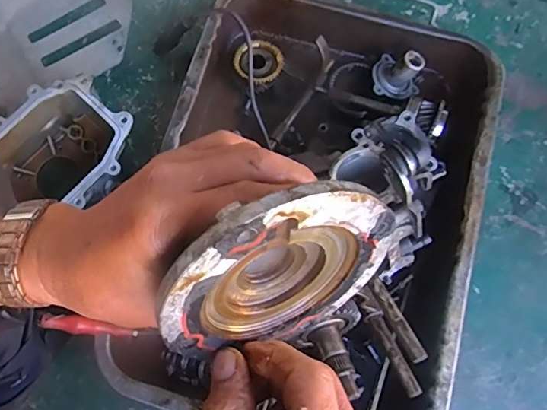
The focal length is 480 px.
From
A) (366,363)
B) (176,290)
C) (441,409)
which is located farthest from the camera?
(366,363)

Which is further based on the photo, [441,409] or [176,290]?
[441,409]

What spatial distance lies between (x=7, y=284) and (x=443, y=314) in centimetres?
55.4

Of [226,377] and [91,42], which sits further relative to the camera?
[91,42]

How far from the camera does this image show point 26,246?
0.742 ft

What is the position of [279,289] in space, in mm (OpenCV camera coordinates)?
(1, 42, 240)

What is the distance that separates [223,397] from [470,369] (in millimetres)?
616

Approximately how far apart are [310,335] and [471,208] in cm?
29.0

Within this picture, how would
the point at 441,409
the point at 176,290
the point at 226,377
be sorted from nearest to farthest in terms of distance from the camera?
the point at 176,290, the point at 226,377, the point at 441,409

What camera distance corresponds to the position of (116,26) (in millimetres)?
774

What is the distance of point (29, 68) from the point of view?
73.4cm

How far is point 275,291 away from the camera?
0.241 metres

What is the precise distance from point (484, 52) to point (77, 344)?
72.7 centimetres

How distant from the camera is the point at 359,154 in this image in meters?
0.565

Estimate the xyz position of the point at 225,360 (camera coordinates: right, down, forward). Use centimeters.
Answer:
(-2.4, 7.4, 22.8)

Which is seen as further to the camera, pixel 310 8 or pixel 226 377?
pixel 310 8

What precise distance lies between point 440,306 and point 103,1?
71.6 cm

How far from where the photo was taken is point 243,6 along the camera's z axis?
0.740m

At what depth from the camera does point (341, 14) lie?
764 mm

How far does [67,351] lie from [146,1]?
0.608 m

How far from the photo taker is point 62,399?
65.2 centimetres

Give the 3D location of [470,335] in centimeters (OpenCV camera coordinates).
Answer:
(27.7, 18.8, 75.1)

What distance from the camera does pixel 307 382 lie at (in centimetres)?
20.8
